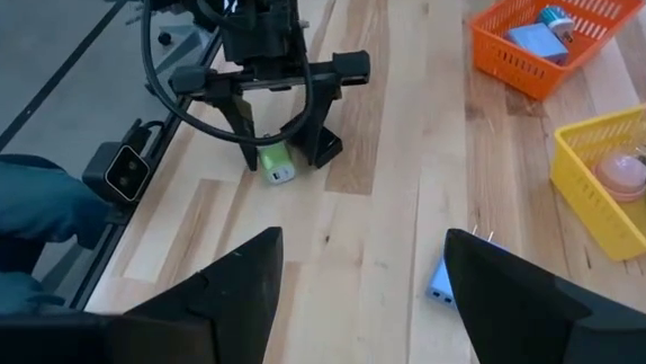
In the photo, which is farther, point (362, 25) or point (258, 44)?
point (362, 25)

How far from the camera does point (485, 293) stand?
0.269ft

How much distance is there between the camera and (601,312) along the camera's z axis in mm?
59

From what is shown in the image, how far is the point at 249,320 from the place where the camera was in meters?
0.08

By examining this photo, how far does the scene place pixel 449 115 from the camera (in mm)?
389

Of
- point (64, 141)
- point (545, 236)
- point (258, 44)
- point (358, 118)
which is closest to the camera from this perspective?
point (258, 44)

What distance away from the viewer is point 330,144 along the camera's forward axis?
364 mm

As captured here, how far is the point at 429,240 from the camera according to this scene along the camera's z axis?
0.31 metres

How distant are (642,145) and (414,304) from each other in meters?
0.22

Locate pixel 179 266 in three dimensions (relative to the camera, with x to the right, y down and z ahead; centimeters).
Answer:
(-12.8, 7.5, 32.7)

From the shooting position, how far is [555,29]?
0.40 metres

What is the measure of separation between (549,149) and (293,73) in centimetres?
25.8

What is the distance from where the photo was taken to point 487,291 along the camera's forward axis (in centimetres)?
8.1

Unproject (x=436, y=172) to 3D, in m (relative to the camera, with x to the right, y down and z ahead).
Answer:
(0.110, -0.009, 0.351)

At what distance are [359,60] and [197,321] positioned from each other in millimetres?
290

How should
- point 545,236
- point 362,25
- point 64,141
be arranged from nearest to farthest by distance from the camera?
point 545,236
point 362,25
point 64,141

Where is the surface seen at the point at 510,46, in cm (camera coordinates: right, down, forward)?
(18.9, -13.6, 36.2)

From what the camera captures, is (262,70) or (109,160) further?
(109,160)

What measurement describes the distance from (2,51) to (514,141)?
2.65 m

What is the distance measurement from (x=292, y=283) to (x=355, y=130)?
175 millimetres

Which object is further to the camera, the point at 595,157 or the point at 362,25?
the point at 362,25

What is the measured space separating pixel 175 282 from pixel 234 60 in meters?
0.20

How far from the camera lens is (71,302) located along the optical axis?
31.9cm
